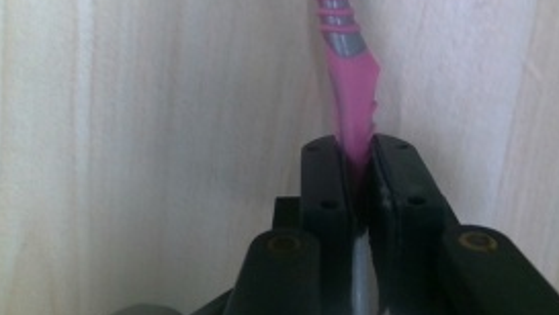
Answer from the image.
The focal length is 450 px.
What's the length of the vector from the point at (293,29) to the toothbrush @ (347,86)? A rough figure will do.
Roughly 24 mm
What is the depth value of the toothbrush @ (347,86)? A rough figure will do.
Roughly 93 mm
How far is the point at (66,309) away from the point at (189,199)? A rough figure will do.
Roughly 50 mm
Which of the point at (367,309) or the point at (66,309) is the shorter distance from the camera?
The point at (367,309)
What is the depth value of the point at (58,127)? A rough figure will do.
Roughly 122 mm
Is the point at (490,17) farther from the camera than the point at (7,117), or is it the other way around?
The point at (7,117)
